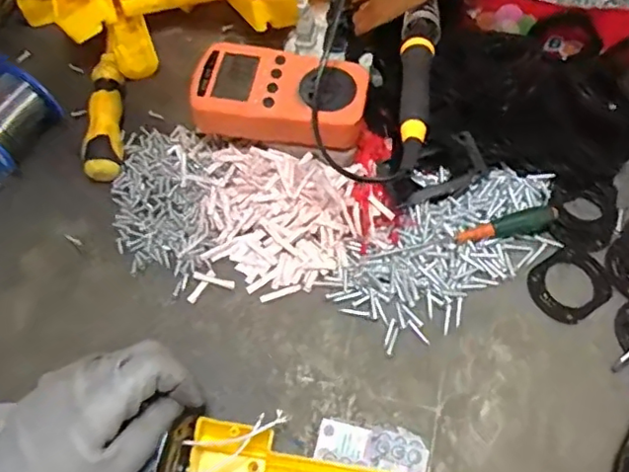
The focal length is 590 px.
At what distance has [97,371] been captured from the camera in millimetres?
333

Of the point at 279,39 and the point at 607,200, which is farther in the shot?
the point at 279,39

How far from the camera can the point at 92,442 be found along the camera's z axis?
307mm

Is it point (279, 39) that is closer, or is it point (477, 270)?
point (477, 270)

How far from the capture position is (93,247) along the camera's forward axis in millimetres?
441

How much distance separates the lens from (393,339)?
0.41 m

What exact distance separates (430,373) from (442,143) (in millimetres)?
173

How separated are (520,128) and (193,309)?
288 mm

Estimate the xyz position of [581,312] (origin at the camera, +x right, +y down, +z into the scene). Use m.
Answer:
(0.191, 0.055, 0.421)

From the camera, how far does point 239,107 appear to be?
16.61 inches

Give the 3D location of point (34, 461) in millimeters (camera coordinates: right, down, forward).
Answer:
(-145, 117, 303)

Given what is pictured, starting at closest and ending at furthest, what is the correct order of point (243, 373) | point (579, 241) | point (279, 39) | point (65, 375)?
point (65, 375)
point (243, 373)
point (579, 241)
point (279, 39)

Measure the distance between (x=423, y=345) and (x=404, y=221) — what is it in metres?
0.09

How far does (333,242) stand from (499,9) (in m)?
0.23

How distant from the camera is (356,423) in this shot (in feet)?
1.27

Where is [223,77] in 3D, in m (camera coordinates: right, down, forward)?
(-0.068, -0.118, 0.437)

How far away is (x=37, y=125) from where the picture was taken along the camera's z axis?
0.47 metres

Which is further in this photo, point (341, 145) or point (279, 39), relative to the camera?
point (279, 39)

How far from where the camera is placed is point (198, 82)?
16.94 inches

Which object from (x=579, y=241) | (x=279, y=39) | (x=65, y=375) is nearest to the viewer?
(x=65, y=375)

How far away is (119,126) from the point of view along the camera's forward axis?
474 mm

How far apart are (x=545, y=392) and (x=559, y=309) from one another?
2.42 inches

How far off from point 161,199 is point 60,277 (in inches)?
3.70
